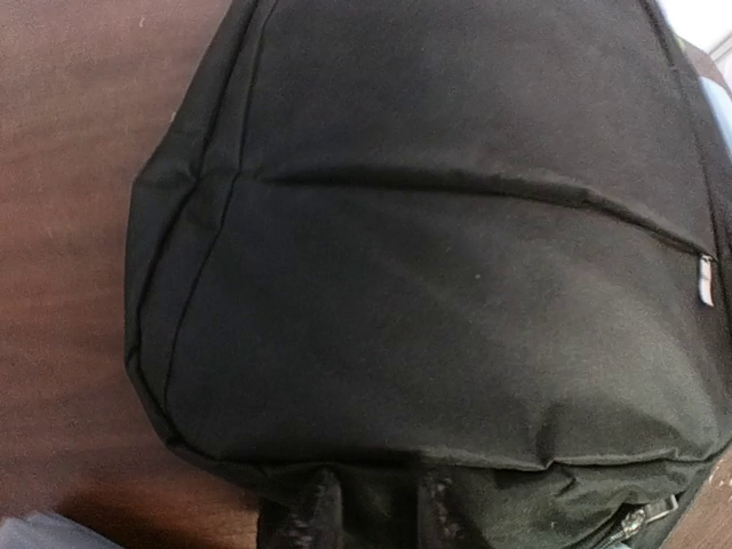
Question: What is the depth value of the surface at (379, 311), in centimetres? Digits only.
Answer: 14.4

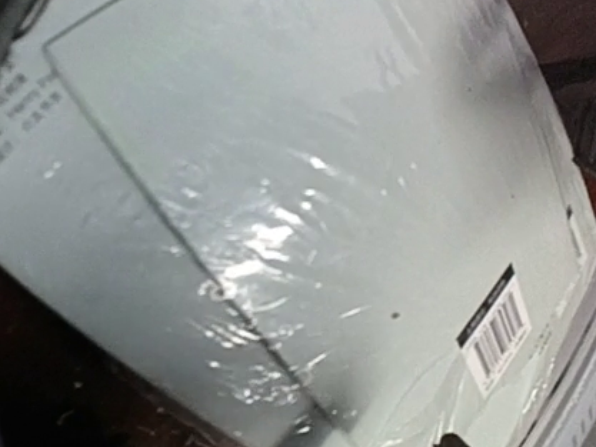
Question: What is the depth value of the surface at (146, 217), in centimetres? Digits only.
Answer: 8.2

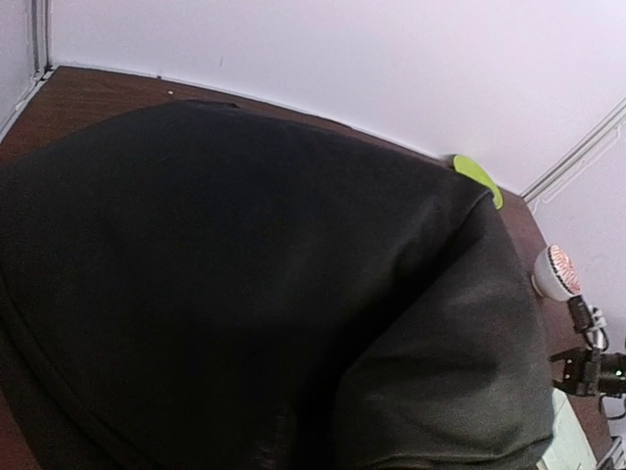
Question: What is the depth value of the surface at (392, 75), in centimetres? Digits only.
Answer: 51.6

